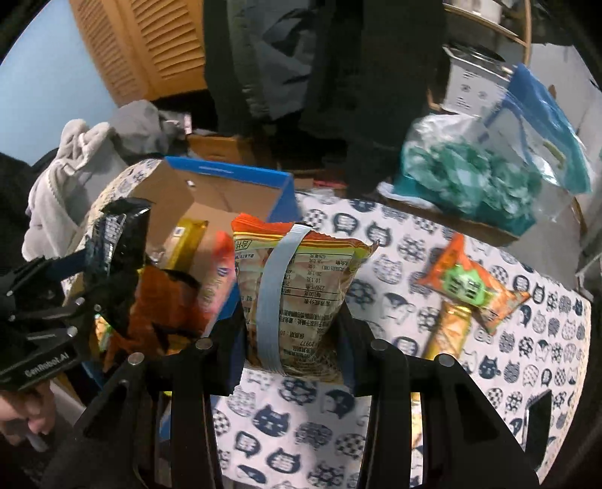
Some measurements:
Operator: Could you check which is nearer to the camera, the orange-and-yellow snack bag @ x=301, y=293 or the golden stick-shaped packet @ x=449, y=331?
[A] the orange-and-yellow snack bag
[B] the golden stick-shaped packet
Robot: A
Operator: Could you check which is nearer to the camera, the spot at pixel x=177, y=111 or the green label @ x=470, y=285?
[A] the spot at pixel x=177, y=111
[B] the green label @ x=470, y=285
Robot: B
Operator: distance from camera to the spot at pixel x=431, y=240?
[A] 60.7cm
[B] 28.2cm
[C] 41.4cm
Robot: B
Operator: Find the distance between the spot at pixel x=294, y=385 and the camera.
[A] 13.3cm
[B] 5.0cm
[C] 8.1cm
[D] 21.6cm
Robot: D
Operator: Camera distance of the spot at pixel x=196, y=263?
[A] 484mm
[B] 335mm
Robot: B
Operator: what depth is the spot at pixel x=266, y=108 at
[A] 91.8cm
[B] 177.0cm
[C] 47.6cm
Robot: C
